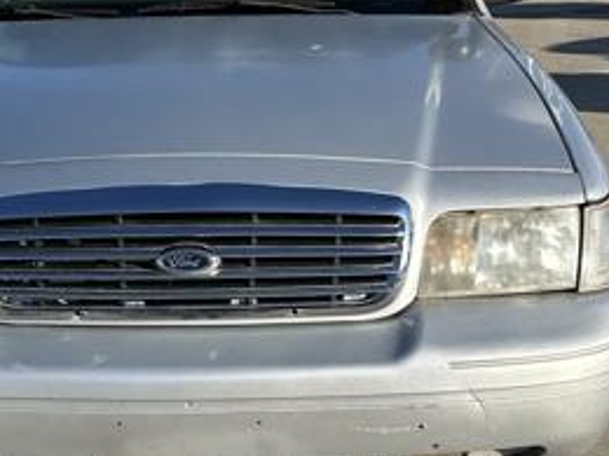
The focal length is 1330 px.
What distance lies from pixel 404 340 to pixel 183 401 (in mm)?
469

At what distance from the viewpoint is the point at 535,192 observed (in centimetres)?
289

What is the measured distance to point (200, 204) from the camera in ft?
8.79

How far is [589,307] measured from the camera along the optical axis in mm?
2907

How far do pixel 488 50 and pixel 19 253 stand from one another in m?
1.54

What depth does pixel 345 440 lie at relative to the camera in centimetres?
271

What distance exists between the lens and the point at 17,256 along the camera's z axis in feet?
8.91

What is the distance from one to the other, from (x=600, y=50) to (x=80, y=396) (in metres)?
10.5

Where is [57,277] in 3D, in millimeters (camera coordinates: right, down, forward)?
(-507, 101, 2710)

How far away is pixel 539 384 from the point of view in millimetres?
2780

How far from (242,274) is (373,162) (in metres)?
0.38

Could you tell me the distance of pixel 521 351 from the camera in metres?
2.77

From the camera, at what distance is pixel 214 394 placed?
264cm

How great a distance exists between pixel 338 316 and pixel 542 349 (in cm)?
42

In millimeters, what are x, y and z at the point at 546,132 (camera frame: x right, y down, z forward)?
(552, -221, 3110)

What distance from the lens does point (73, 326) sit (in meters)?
2.72

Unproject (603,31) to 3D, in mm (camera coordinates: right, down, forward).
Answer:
(3079, -2044, 14073)

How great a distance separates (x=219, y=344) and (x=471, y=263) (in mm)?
570
